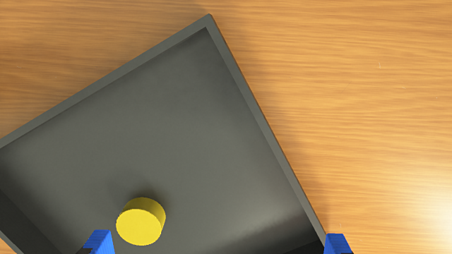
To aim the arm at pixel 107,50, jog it 4.6in to the left and 3.2in up.
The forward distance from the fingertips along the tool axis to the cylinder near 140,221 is 5.5in.
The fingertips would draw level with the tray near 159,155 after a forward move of 6.4in.
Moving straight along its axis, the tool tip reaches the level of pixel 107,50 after 6.4in.
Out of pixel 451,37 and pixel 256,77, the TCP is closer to pixel 256,77.
